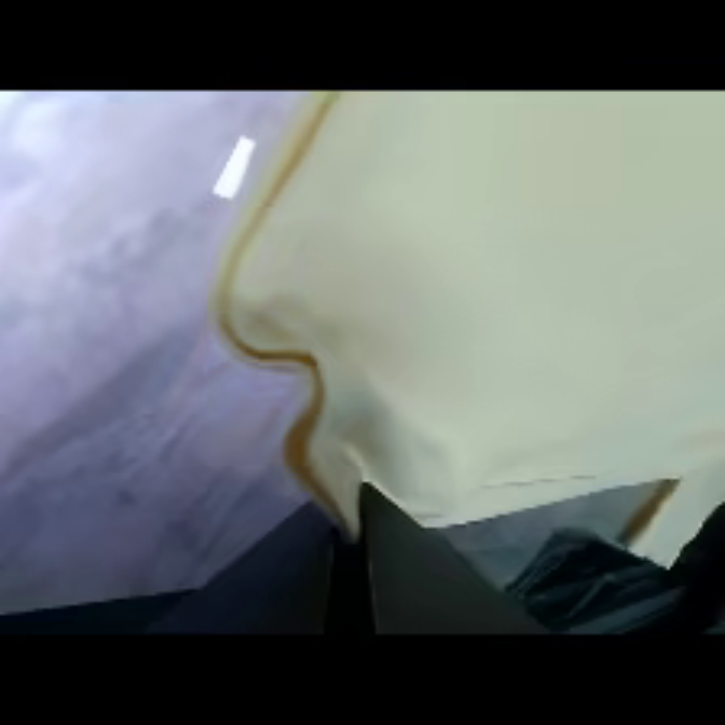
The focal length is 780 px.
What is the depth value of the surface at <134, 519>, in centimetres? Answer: ~17.5 cm.
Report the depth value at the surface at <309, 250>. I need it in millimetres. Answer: ~167 mm.
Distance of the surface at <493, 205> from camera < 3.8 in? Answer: No.
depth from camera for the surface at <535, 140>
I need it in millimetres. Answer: ~182 mm.
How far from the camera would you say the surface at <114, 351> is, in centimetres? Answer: ~15.0 cm.
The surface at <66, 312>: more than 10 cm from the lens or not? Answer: Yes.
